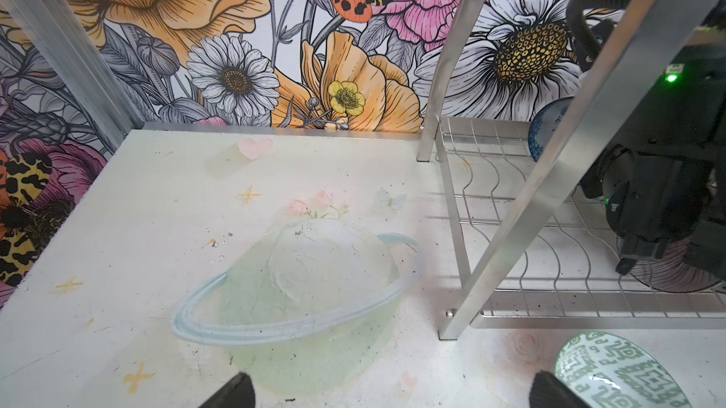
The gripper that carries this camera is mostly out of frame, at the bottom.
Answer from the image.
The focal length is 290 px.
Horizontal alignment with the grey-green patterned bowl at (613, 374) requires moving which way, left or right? right
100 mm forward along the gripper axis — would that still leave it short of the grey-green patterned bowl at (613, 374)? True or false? true
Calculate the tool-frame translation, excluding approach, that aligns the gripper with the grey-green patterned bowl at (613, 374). right 217 mm; down 158 mm
